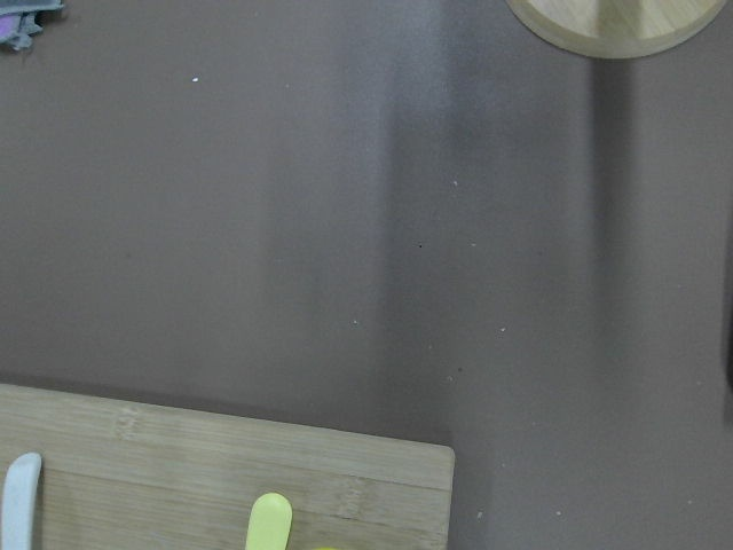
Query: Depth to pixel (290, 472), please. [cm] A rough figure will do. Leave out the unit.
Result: 29
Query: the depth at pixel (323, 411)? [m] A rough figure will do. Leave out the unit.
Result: 0.31
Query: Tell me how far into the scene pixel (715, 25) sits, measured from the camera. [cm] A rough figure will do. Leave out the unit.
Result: 32
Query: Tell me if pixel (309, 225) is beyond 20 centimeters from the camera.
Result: Yes
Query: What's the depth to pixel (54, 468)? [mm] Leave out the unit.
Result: 304
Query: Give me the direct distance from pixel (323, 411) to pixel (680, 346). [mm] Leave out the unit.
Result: 206
